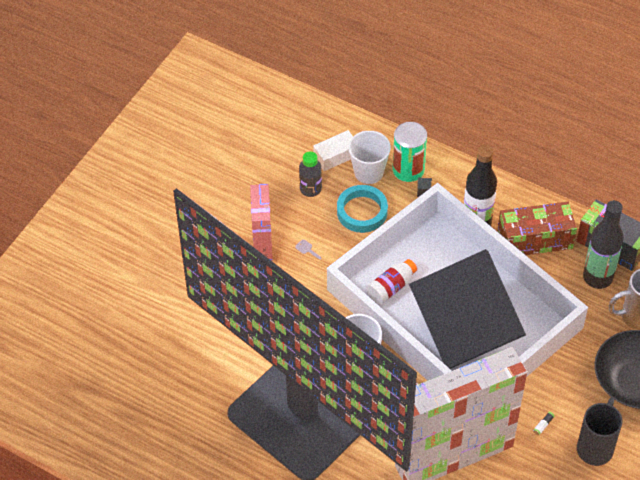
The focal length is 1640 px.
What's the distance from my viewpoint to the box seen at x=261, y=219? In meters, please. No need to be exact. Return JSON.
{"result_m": 3.1}
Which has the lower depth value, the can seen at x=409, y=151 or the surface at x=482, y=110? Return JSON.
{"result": "can seen at x=409, y=151"}
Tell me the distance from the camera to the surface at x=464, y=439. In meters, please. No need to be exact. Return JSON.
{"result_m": 2.9}
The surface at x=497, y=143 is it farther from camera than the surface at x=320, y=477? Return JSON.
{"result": true}
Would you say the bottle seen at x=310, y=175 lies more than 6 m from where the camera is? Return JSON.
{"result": false}
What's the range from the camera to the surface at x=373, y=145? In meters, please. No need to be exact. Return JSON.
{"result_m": 3.3}
